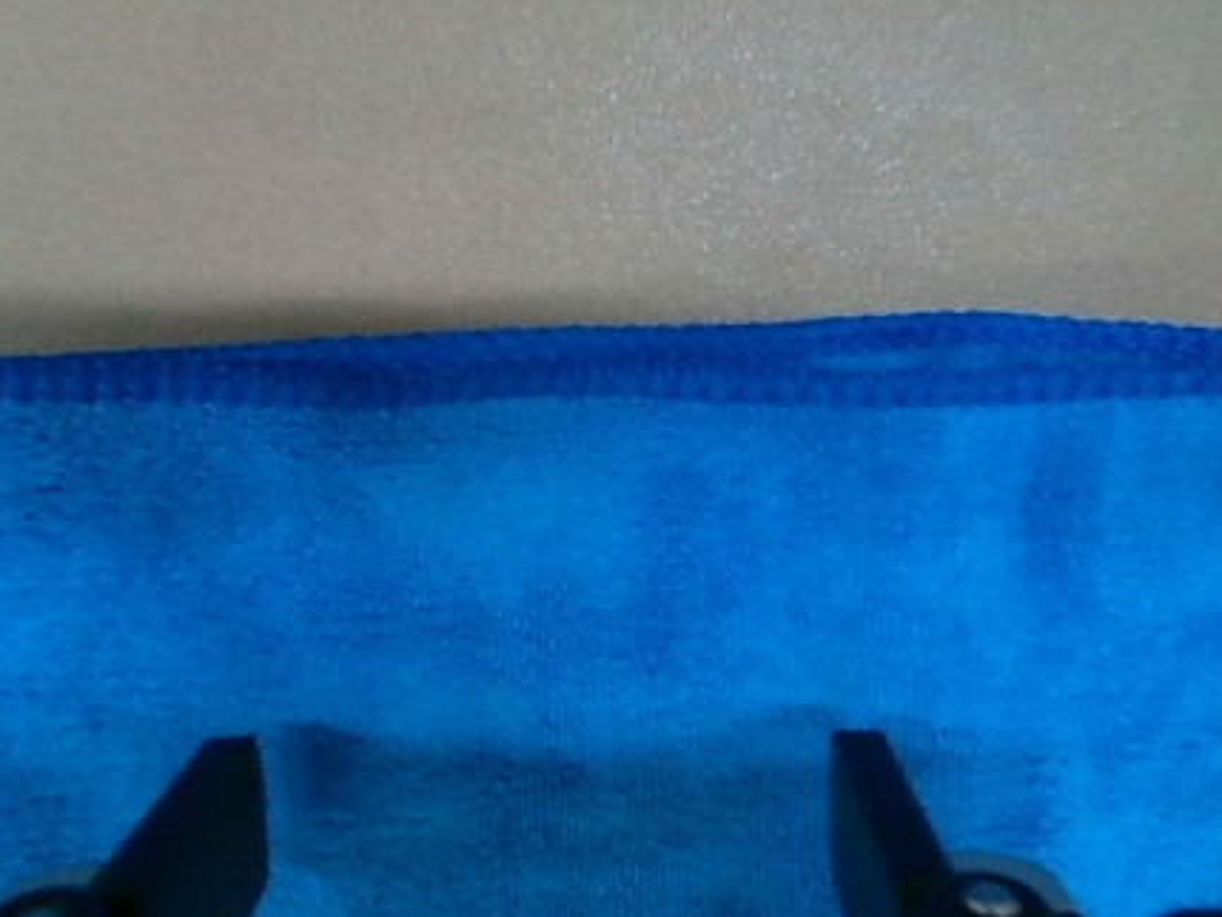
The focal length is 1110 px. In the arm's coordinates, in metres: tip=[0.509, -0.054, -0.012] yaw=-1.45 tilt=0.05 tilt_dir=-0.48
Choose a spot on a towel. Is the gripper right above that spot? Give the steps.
Towel: pixel (539, 602)
Spot straight below the gripper: (547, 767)
Offset right in the picture ~ 0.001 m
Offset up in the picture ~ 0.029 m
Picture right, in the arm's axes = (cos(yaw), sin(yaw)) = (cos(-1.45), sin(-1.45)) = (0.121, -0.993)
Picture up, in the arm's axes = (-sin(yaw), cos(yaw)) = (0.993, 0.121)
Move = offset right * picture right + offset up * picture up = 0.001 * (0.121, -0.993) + 0.029 * (0.993, 0.121) = (0.029, 0.003) m
Target = tip + move = (0.509, -0.054) + (0.029, 0.003) = (0.538, -0.051) m
Length of the move = sqrt(0.029**2 + 0.003**2) = 0.029 m
Lined up (within 0.02 m)? 0.029 >= 0.02, so no
